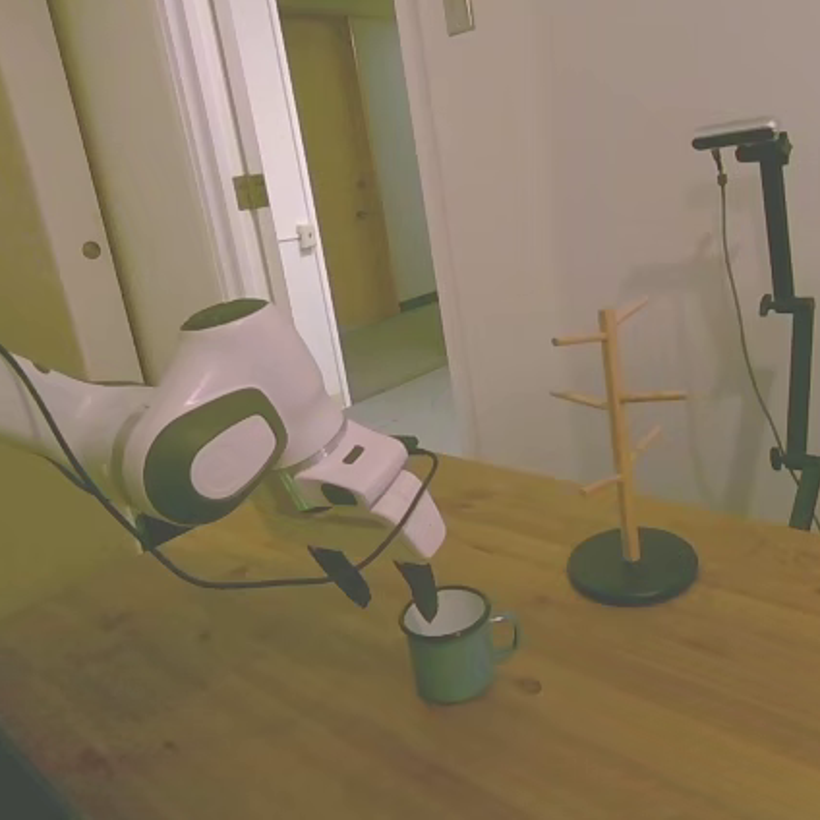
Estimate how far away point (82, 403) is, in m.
0.590
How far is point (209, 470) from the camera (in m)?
0.537
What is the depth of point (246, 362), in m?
0.572
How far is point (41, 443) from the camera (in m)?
0.569
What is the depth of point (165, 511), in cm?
53.2
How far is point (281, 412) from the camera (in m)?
0.593
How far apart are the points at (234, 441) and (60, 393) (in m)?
0.148
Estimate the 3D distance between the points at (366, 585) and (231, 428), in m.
0.302
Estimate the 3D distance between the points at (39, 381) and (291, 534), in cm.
27.0
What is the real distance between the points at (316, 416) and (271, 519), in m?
0.170
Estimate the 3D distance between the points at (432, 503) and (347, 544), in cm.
10.1
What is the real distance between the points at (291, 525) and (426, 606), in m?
0.150
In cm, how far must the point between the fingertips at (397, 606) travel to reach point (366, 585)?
4.3
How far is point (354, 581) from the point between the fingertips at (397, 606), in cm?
5.0
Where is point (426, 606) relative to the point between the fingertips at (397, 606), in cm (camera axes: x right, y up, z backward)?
3.3, 1.4, 4.2
